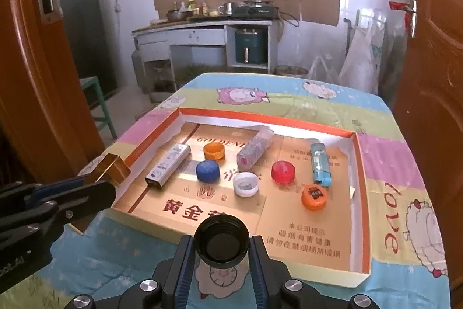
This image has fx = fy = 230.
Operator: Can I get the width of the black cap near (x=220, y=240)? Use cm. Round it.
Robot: Around 3 cm, I'd say.
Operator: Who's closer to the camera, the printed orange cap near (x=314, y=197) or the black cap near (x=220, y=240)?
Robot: The black cap, I think.
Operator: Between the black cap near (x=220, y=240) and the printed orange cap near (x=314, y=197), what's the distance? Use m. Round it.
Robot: 0.15 m or so.
